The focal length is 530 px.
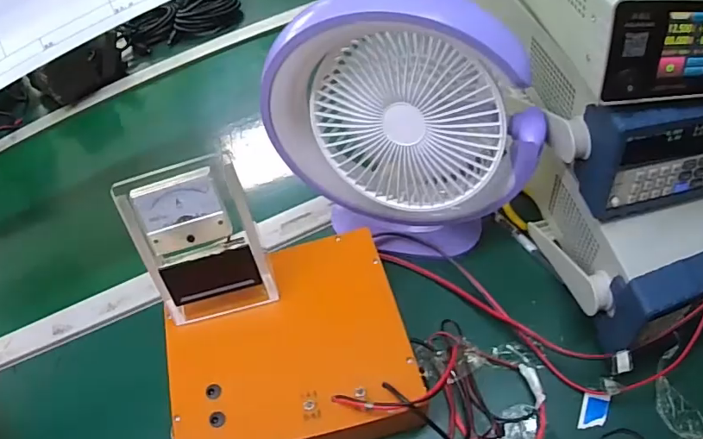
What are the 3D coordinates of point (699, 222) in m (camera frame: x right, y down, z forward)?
(0.306, 0.003, 0.389)

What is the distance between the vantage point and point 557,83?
17.00 inches

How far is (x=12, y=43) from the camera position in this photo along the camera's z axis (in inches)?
12.06

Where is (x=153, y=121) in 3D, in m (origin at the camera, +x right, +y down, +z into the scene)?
(-0.354, -0.178, 0.892)

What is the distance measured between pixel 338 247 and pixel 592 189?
22.9 cm

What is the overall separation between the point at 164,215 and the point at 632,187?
1.209 ft

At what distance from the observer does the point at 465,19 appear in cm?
36.0

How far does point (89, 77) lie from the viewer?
2.579 ft

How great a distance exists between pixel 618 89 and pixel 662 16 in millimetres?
61

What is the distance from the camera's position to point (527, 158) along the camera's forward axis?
418mm

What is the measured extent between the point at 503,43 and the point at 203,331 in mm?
336

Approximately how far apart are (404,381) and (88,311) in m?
0.358

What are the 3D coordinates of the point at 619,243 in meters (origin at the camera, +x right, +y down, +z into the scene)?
(0.222, 0.020, 0.396)

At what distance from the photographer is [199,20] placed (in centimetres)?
87.3

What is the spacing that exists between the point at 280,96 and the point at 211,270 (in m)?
0.155

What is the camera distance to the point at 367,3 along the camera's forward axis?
0.360 metres

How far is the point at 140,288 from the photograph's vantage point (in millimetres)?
548

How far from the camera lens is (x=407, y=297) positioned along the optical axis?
504 mm
